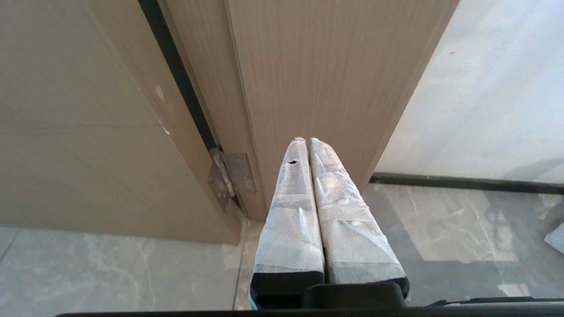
Q: Identify whichever of point (x=50, y=163) and point (x=46, y=200) lies farther from the camera.
A: Point (x=46, y=200).
Q: How far is point (x=50, y=163) away from point (x=434, y=217)?
A: 81.2 cm.
Q: In the actual world, point (x=21, y=154) is how far from point (x=111, y=147)?
A: 14.2 cm.
Q: Need to know the nearer one: point (x=442, y=97) or point (x=21, y=154).
A: Point (x=21, y=154).
Q: What's the camera-distance offset of point (x=40, y=249) beyond point (x=111, y=147)?
A: 36.8 cm.
Q: Could you estimate how far point (x=434, y=217) is from the camera?
A: 74.7 cm.
